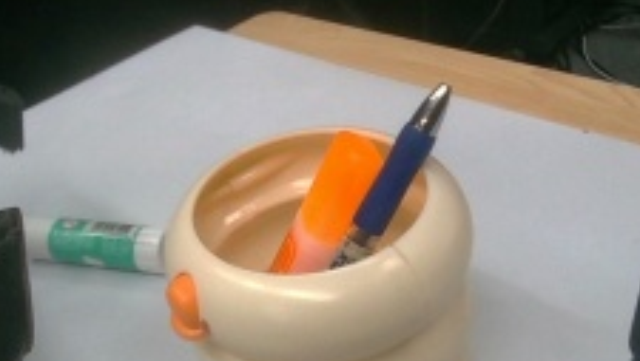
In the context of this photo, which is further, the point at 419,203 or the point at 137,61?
the point at 137,61

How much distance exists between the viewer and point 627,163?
1.163 ft

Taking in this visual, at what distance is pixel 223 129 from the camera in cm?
44.7

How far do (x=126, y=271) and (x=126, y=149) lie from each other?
0.142 metres

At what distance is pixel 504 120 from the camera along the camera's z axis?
0.405 meters

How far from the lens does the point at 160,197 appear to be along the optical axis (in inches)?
15.31

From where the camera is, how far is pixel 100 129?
47.4 cm

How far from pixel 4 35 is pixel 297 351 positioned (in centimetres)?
98.9

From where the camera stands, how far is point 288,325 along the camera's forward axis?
17.0 centimetres

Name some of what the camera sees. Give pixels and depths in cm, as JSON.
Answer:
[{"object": "blue pen", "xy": [393, 180], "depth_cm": 20.4}, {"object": "orange highlighter", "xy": [322, 203], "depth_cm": 22.1}, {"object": "small orange knob", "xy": [186, 305], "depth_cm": 18.2}]

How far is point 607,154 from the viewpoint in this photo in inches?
14.29

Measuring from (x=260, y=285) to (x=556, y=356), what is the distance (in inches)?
5.78

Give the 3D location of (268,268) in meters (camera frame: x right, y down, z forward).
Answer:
(-0.021, 0.035, 0.246)

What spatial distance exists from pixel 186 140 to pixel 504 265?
241 mm

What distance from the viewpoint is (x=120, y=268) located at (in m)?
0.327

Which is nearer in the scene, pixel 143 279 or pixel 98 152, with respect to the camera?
pixel 143 279

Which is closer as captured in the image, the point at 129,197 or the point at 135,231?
the point at 135,231

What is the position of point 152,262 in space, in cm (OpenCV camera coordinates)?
(-8.8, 4.3, 31.7)
